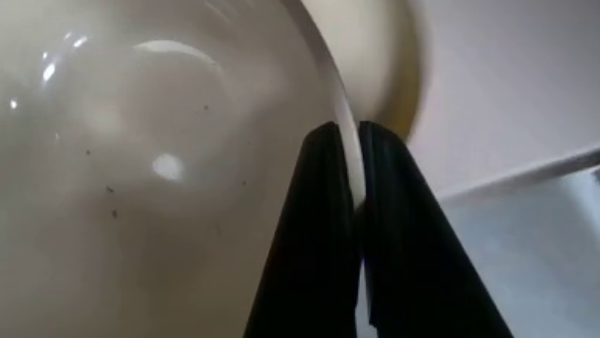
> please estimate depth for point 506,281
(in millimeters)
597 mm.
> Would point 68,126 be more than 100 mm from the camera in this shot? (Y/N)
Y.
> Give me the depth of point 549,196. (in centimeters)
59.5 cm.
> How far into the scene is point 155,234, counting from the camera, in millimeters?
183 mm.
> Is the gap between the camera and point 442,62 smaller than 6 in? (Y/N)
N.
